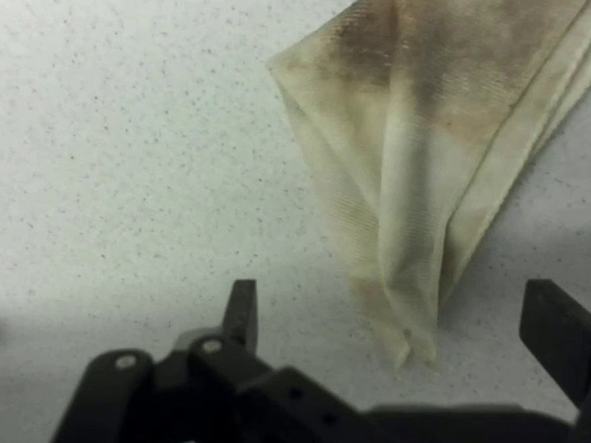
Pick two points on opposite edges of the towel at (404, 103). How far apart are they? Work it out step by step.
True span ≈ 13.3 cm
Edges: (301, 40), (520, 175)
Span in pixels = sqrt((520 - 301)^2 + (175 - 40)^2) = 257 px
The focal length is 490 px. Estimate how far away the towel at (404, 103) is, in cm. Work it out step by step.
Depth = focal length * true span / span in pixels = 490 * 13.3 / 257 = 25.4 cm
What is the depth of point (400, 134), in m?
0.264
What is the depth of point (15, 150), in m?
0.324
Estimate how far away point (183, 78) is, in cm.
28.1
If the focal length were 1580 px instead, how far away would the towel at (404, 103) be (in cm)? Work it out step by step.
Depth = focal length * true span / span in pixels = 1580 * 13.3 / 257 = 81.8 cm
